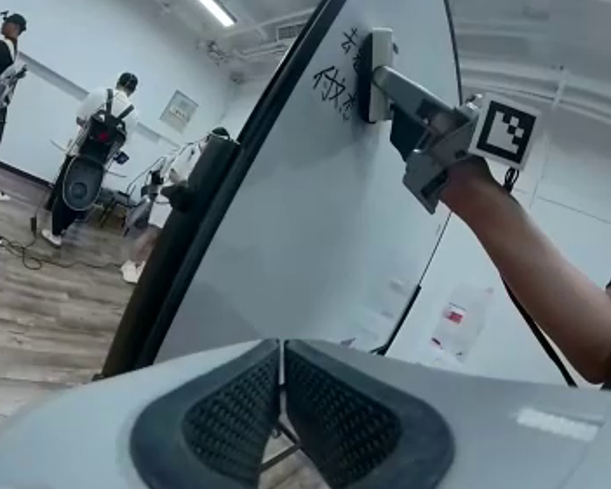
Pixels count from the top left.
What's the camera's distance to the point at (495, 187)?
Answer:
Close to 0.255 m.
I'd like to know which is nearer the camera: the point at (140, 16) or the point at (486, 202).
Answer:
The closer one is the point at (486, 202).
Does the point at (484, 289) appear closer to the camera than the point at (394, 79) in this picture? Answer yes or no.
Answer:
No.
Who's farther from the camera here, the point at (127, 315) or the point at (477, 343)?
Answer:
The point at (477, 343) is further away.
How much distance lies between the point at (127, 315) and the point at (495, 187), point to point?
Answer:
Looks like 0.403 m.
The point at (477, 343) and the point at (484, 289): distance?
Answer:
That's roughly 0.394 m.
